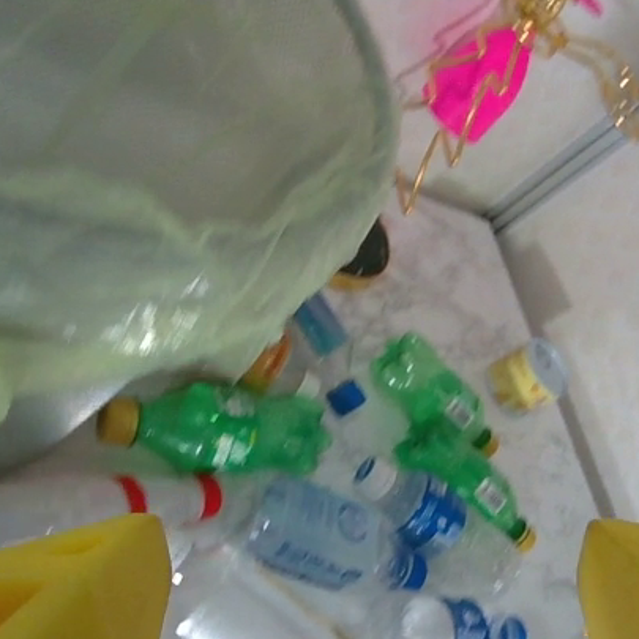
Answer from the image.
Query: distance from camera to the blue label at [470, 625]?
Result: 18.1 inches
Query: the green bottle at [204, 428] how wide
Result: 2.2 inches
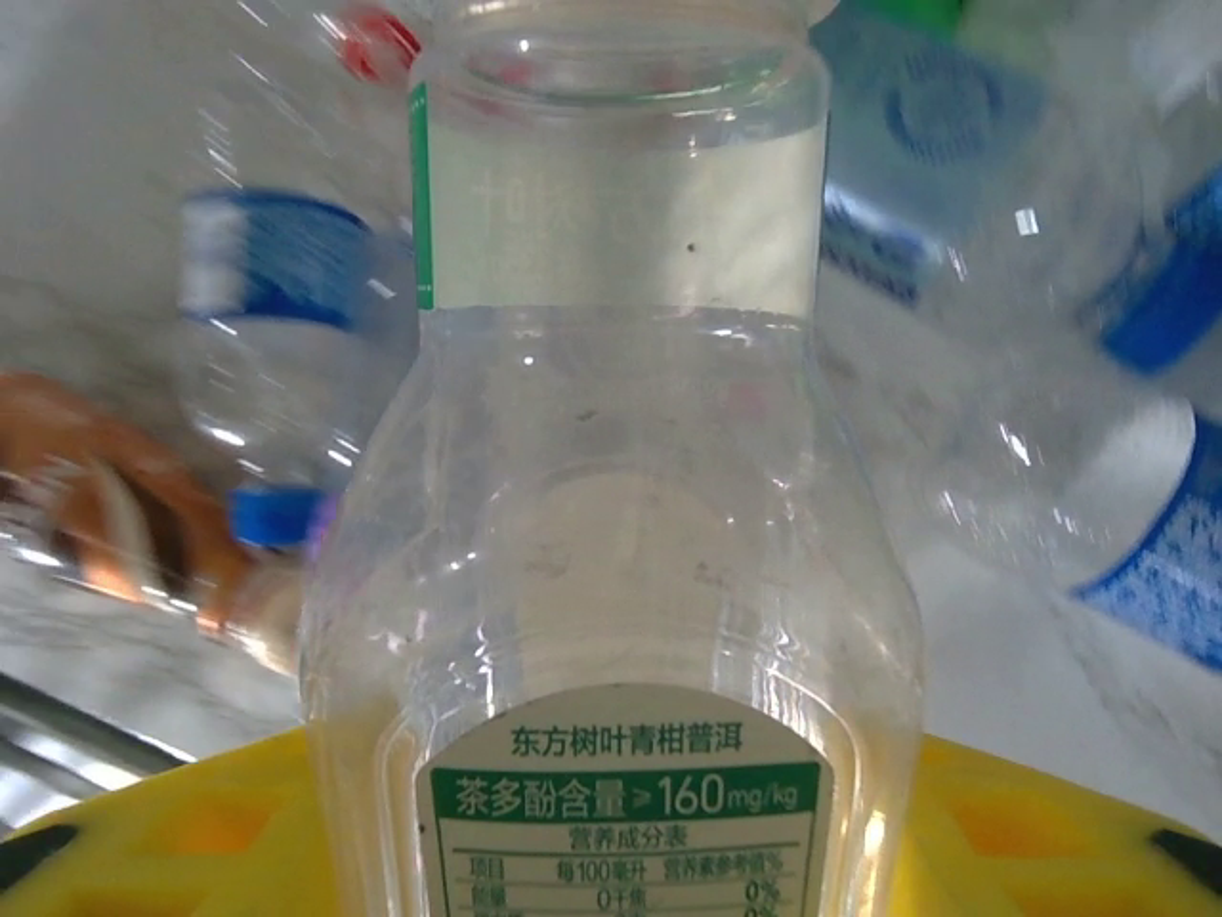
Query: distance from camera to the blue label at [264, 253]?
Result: 9.1 inches
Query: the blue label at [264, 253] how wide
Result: 1.6 inches
